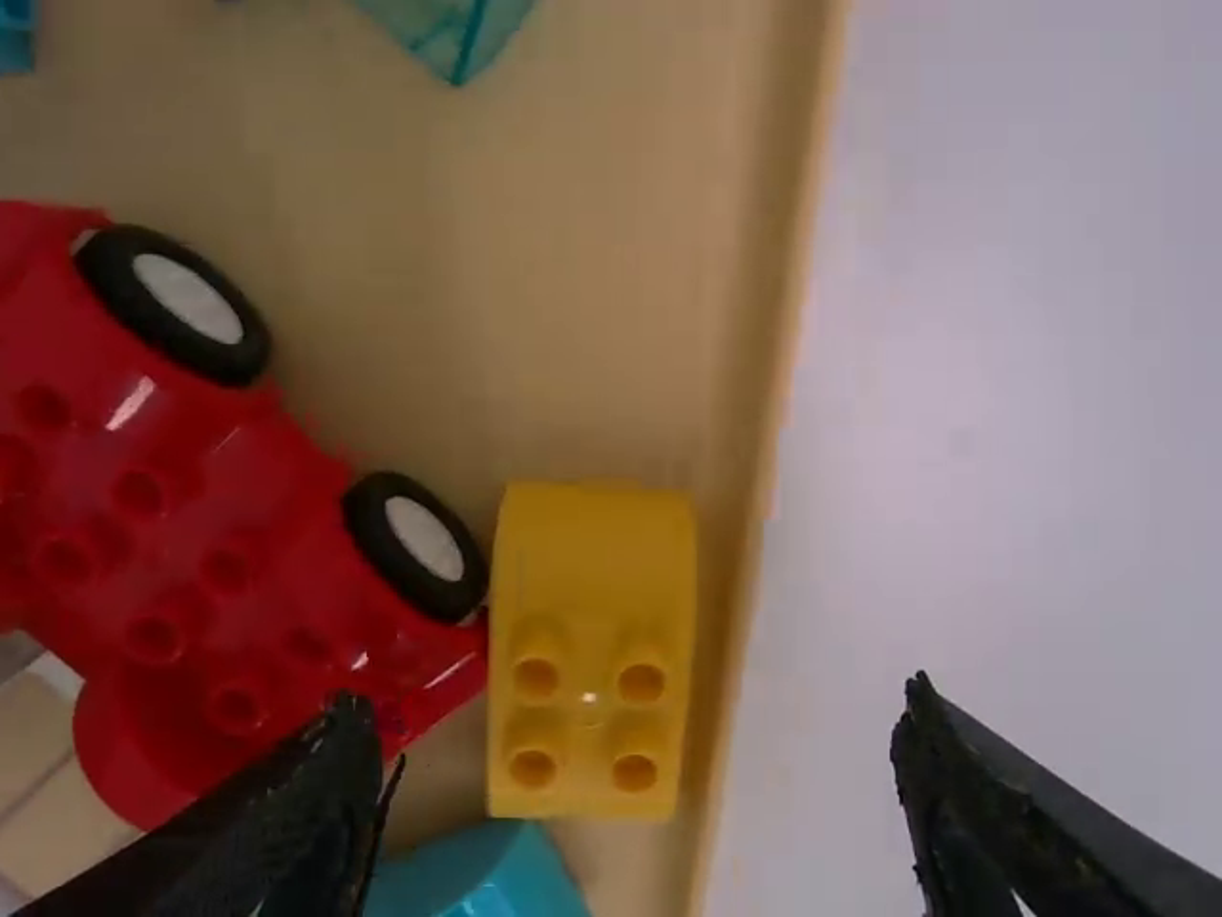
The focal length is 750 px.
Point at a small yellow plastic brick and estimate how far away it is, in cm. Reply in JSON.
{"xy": [592, 562], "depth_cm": 11.5}
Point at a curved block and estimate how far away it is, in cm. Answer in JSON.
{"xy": [499, 868], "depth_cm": 13.1}
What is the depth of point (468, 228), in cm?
11.9
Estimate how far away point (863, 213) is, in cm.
12.2
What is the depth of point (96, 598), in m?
0.107
